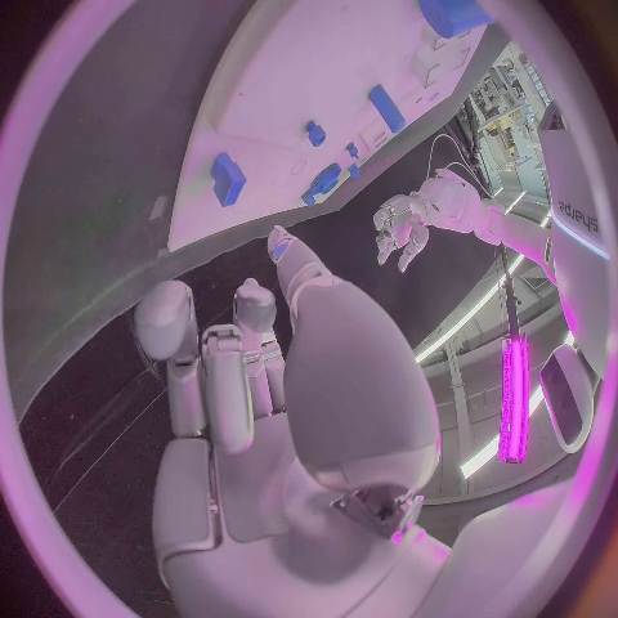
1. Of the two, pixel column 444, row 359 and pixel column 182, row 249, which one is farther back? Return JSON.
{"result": "pixel column 444, row 359"}
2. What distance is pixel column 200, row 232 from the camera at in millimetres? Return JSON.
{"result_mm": 161}
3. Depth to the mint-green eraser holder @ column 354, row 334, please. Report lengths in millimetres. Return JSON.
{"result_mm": null}
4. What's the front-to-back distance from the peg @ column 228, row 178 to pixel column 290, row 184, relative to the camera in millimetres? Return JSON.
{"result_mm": 130}
